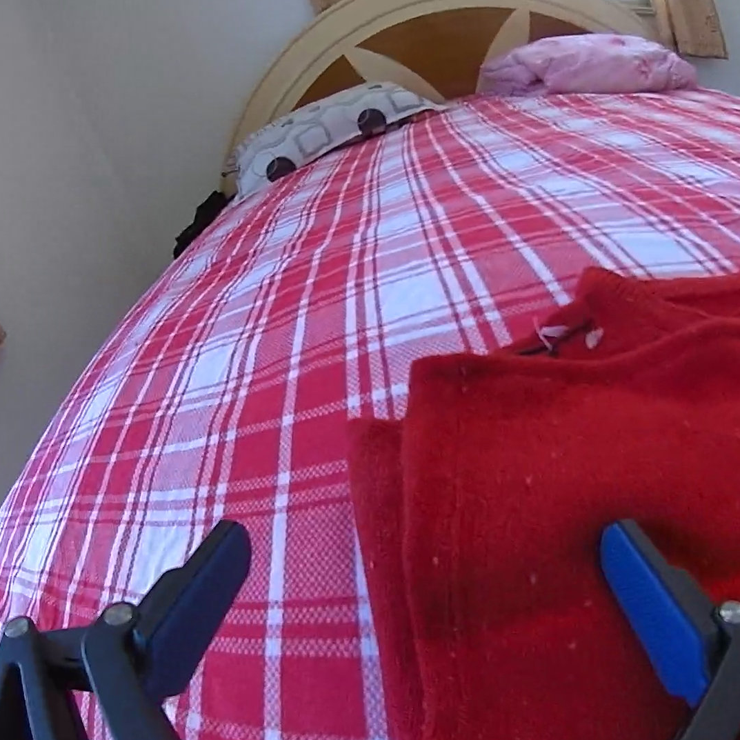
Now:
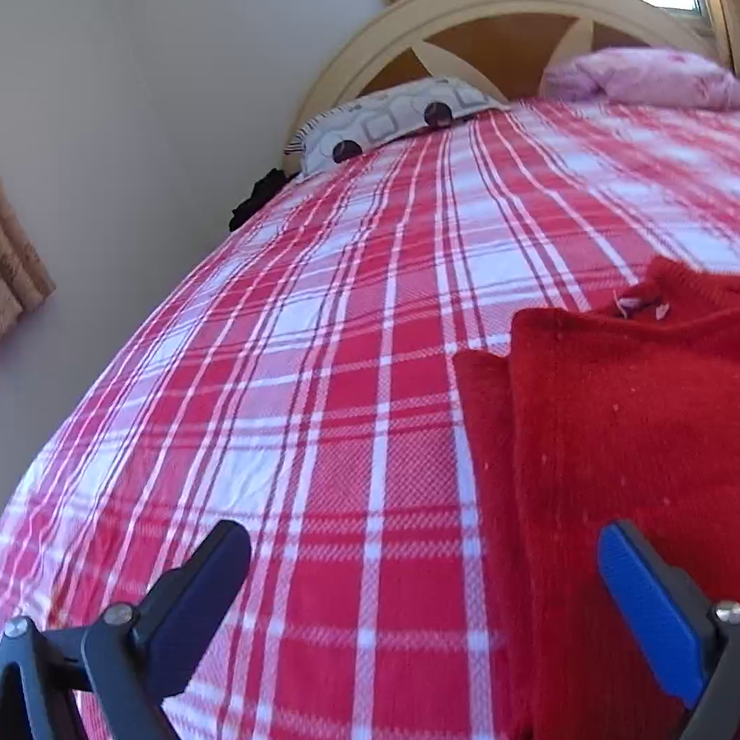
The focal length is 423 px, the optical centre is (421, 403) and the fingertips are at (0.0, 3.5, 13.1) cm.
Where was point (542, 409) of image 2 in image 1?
[437, 488]
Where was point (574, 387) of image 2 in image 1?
[478, 455]
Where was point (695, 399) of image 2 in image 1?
[634, 458]
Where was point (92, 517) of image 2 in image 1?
[35, 595]
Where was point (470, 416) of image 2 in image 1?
[357, 499]
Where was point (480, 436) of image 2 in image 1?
[367, 524]
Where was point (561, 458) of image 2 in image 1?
[457, 552]
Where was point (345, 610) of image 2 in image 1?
[252, 708]
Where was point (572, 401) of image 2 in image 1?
[475, 474]
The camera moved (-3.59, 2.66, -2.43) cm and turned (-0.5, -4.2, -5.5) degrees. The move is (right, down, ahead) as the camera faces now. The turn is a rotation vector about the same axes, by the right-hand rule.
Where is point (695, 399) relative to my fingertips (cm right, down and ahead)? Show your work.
Match in image 1: (634, 458)
Lens distortion: too large to triangulate
Depth by eye ≈ 13.6 cm
Right of the camera ≈ 10.4 cm
Down from the camera ≈ -0.2 cm
Offset = (right, down, depth) − fingertips = (10.4, -0.2, 13.6) − (0.0, 3.5, 13.1) = (10.4, -3.7, 0.5) cm
Between the fingers? no
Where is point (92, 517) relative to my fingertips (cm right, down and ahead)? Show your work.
Match in image 1: (35, 595)
Lens distortion: too large to triangulate
Depth by eye ≈ 22.3 cm
Right of the camera ≈ -23.3 cm
Down from the camera ≈ 8.0 cm
Offset = (right, down, depth) − fingertips = (-23.3, 8.0, 22.3) − (0.0, 3.5, 13.1) = (-23.3, 4.5, 9.2) cm
Between the fingers? no
